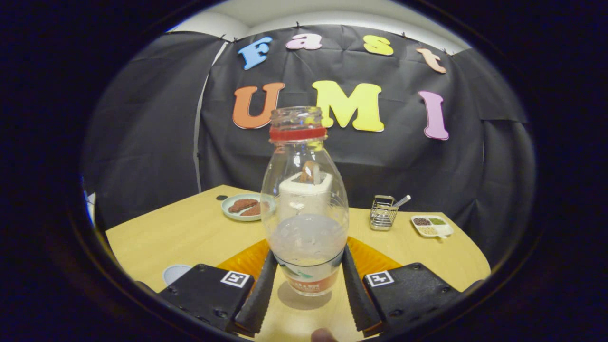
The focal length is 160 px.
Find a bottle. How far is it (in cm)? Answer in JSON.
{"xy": [305, 208], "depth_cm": 8.8}
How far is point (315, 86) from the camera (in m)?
0.66
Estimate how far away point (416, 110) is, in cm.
54.0
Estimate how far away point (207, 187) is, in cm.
91.3
